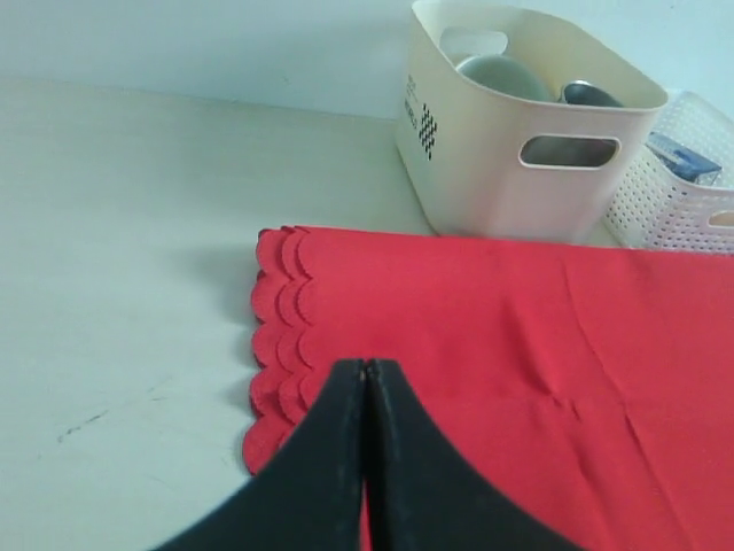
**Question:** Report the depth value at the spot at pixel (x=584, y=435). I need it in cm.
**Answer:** 35.1 cm

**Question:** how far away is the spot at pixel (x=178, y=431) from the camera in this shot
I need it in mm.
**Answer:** 319 mm

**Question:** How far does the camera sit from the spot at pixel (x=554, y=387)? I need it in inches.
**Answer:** 14.8 in

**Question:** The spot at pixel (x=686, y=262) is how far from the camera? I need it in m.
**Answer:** 0.486 m

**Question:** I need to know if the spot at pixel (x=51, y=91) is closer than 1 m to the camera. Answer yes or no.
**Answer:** yes

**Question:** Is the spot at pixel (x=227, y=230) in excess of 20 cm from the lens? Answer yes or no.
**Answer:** yes

